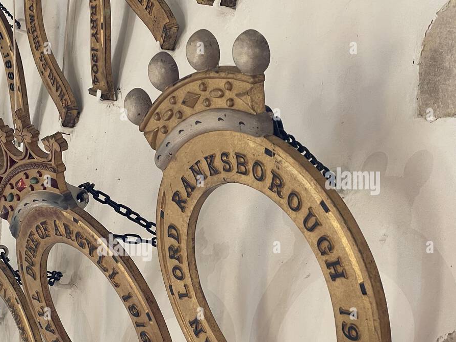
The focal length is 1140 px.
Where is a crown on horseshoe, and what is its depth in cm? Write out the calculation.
Location: (203, 86)
Opposite edges: (127, 115), (269, 58)
Span in the image = √((269 − 127)² + (115 − 58)²) = 153 px
Actual span ≈ 29.6 cm
Distance = focal length × actual span ÷ span in the image = 1140 × 29.6 ÷ 153 = 220.5 cm
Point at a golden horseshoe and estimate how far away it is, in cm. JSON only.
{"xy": [264, 163], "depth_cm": 214.1}
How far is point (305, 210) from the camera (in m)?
2.098
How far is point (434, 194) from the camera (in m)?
2.112
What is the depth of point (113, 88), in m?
3.136
